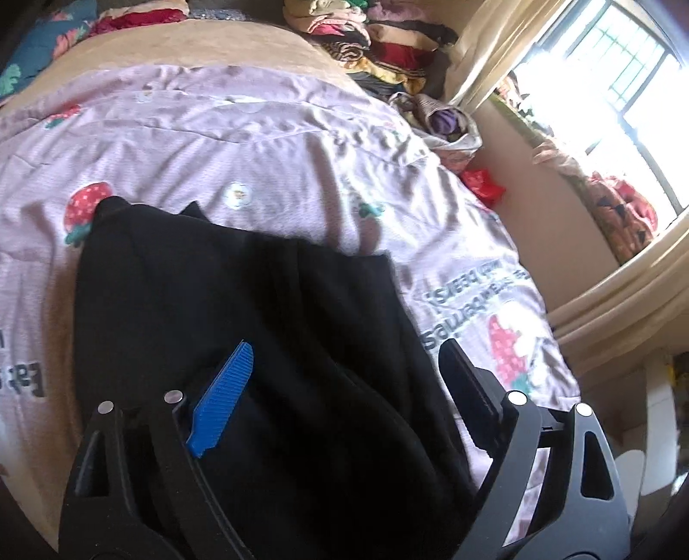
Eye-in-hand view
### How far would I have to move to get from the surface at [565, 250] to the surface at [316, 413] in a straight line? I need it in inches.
Roughly 59.9in.

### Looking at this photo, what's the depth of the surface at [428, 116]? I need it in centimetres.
Maybe 113.2cm.

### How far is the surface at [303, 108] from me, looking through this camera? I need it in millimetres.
Its depth is about 353mm.

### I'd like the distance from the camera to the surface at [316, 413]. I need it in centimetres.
I'd say 13.7cm.

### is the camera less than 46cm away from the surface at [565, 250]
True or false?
False.

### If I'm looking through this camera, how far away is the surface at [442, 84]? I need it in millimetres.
Estimated at 1236mm.

